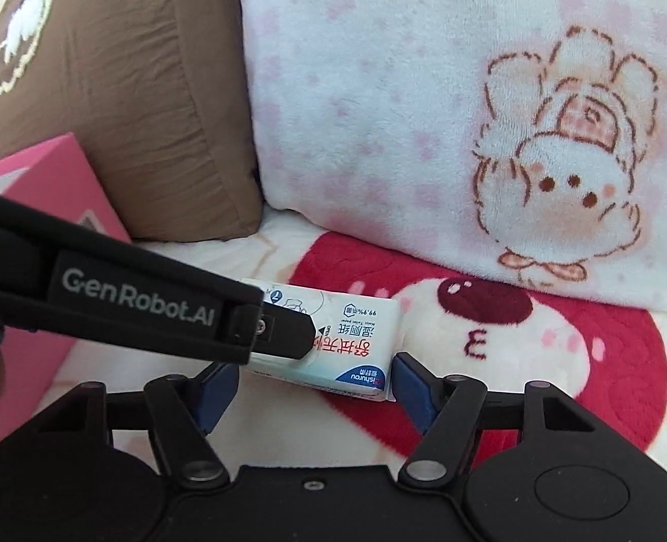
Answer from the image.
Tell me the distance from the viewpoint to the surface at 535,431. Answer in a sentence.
The camera sees the surface at 535,431 at a depth of 6.5 cm.
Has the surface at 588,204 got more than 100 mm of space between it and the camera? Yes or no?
Yes.
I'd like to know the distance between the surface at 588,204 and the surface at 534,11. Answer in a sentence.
The segment joining the surface at 588,204 and the surface at 534,11 has a length of 9.6 cm.
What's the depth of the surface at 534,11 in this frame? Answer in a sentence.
The estimated depth of the surface at 534,11 from the camera is 12.3 cm.
